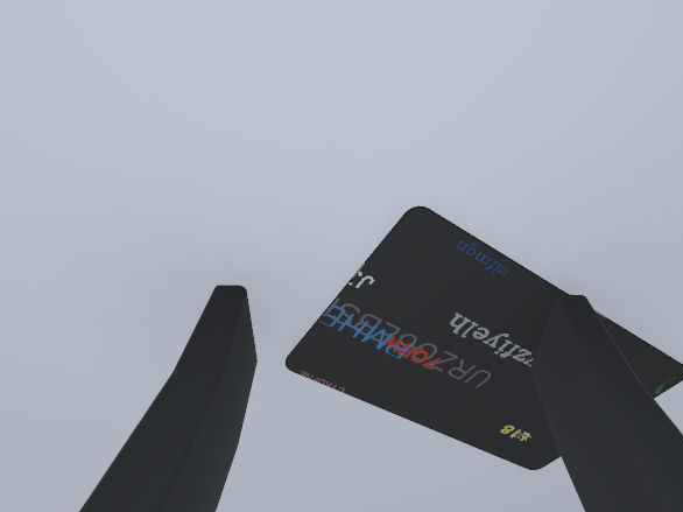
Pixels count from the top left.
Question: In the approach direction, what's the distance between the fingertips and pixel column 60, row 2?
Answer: 5 millimeters

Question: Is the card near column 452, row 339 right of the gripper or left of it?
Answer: right

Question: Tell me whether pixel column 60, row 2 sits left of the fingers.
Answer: yes

